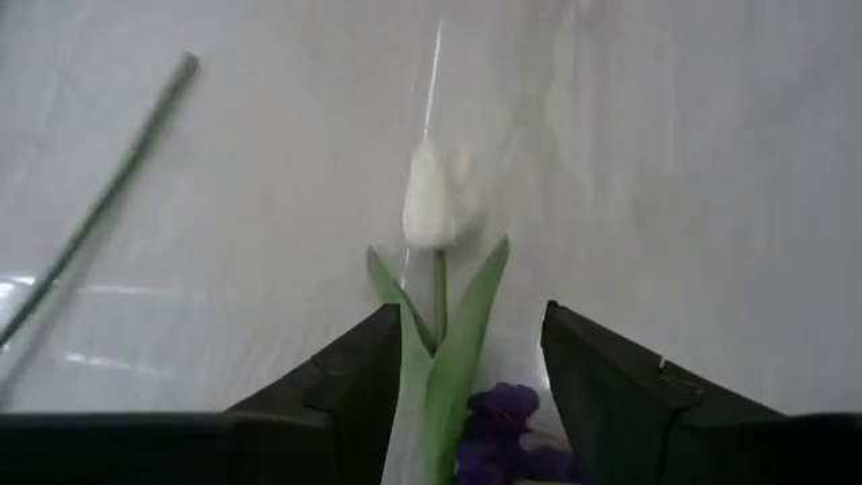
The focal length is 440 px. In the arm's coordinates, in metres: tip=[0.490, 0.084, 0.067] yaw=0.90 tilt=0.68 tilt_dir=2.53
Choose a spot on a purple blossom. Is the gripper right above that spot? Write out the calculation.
Purple blossom: at (499, 410)
Where the gripper would land: (470, 350)
Gap right in the picture ≈ 0.010 m
Gap up in the picture ≈ -0.023 m
Picture right, in the arm's axes = (cos(yaw), sin(yaw)) = (cos(0.90), sin(0.90)) = (0.622, 0.783)
Picture up, in the arm's axes = (-sin(yaw), cos(yaw)) = (-0.783, 0.622)
Move = gap right × picture right + gap up × picture up = 0.010 × (0.622, 0.783) + (-0.023) × (-0.783, 0.622) = (0.024, -0.006) m
New position = tip + move = (0.490, 0.084) + (0.024, -0.006) = (0.514, 0.078) m
Length of the move = √(0.024² + (-0.006)²) = 0.025 m
Lined up (within 0.02 m)? 0.025 ≥ 0.02, so no
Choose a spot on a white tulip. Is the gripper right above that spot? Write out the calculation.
White tulip: at (434, 196)
Where the gripper would land: (470, 350)
Gap right in the picture ≈ -0.013 m
Gap up in the picture ≈ 0.065 m
Picture right, in the arm's axes = (cos(yaw), sin(yaw)) = (cos(0.90), sin(0.90)) = (0.622, 0.783)
Picture up, in the arm's axes = (-sin(yaw), cos(yaw)) = (-0.783, 0.622)
Move = gap right × picture right + gap up × picture up = -0.013 × (0.622, 0.783) + 0.065 × (-0.783, 0.622) = (-0.059, 0.030) m
New position = tip + move = (0.490, 0.084) + (-0.059, 0.030) = (0.431, 0.114) m
Length of the move = √((-0.059)² + 0.030²) = 0.066 m
Lined up (within 0.02 m)? 0.066 ≥ 0.02, so no
